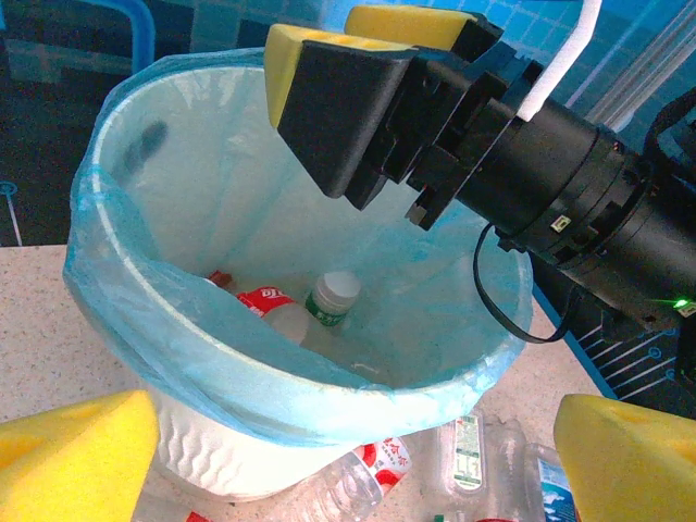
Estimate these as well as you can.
Relative to the gripper, how far over to the left or right is the light-blue bag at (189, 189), in meters?
Answer:
0.133 metres to the left.
How much farther forward along the approach axis is the light-blue bag than the fingertips, in meters?
Answer:
Roughly 0.257 metres.
